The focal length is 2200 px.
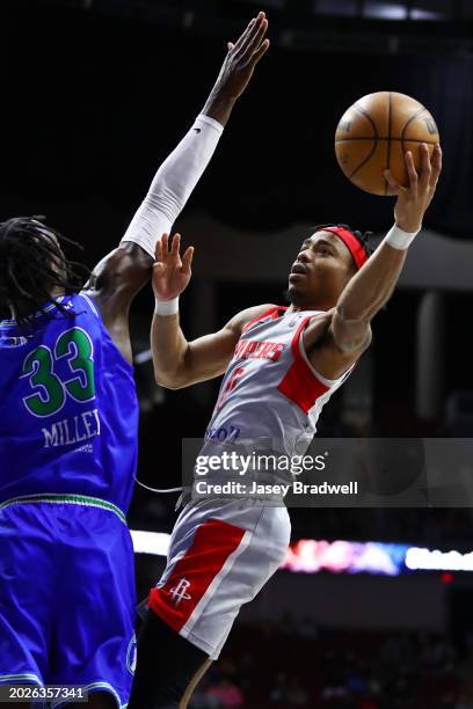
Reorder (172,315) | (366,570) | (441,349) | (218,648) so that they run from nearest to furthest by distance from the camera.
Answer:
(218,648), (172,315), (366,570), (441,349)

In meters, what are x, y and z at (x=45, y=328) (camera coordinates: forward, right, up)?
(5.42, -0.47, 0.06)

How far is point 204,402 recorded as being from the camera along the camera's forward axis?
2955 centimetres

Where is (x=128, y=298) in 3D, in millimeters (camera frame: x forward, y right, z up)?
(5738, -283, 147)

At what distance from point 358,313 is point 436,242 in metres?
24.3

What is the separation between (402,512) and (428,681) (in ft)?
6.13

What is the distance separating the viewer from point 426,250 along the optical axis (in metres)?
30.7

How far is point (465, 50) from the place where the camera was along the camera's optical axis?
79.2 ft

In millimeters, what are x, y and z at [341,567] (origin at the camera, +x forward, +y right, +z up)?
(22578, 1077, -2184)

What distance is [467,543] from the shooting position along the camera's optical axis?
23.6 m

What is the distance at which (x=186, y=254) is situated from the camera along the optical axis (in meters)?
7.28

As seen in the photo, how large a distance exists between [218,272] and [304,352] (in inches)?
892

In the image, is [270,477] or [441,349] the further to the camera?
[441,349]

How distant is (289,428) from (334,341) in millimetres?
397

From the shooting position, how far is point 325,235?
7.66 metres

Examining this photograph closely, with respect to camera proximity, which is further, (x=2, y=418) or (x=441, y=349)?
(x=441, y=349)

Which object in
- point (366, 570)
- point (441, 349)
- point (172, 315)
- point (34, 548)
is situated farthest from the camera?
point (441, 349)

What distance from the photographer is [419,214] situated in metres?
6.34

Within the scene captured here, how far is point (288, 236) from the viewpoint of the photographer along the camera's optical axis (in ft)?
96.1

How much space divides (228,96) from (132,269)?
1450 millimetres

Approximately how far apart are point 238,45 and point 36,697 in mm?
2955

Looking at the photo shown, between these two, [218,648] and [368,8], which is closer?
[218,648]

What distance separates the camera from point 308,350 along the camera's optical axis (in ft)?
23.2
